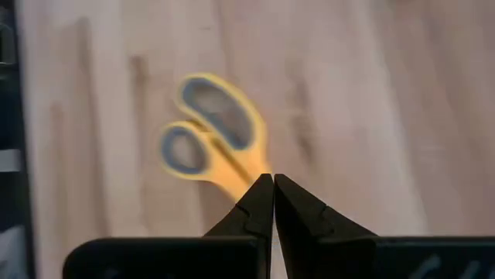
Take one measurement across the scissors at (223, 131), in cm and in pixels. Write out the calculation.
Real span ≈ 6.4 cm
Endpoints: (203, 180), (241, 92)
Span in pixels = √((241 − 203)² + (180 − 92)²) = 96 px
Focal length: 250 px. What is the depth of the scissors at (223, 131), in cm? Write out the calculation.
Depth = focal length × real span / span in pixels = 250 × 6.4 / 96 = 16.7 cm
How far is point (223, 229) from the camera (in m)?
0.06
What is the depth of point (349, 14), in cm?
14.7
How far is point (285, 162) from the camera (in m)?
0.16
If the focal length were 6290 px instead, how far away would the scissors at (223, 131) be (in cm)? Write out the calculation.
Depth = focal length × real span / span in pixels = 6290 × 6.4 / 96 = 419.3 cm
